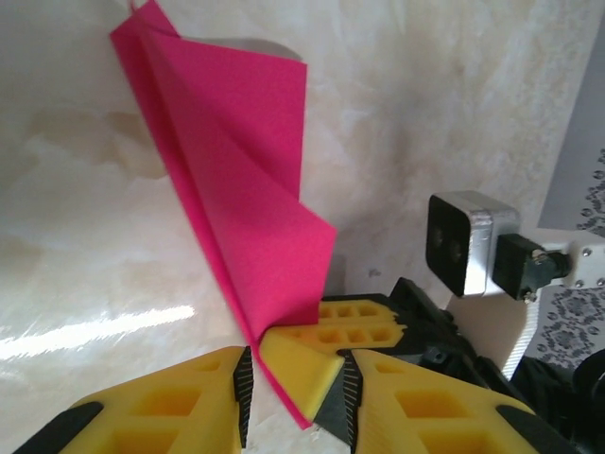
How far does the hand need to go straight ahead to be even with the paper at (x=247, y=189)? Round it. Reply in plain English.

Only counting the approach direction, the paper at (x=247, y=189) is forward of the fingertip plane by 6 centimetres.

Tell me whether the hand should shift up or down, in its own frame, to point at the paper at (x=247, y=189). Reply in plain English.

For pointing at the paper at (x=247, y=189), the required vertical shift in the end effector's frame is up.

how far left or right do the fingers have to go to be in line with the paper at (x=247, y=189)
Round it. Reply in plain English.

To be in line with the paper at (x=247, y=189), the fingertips should slide 2 centimetres to the left.

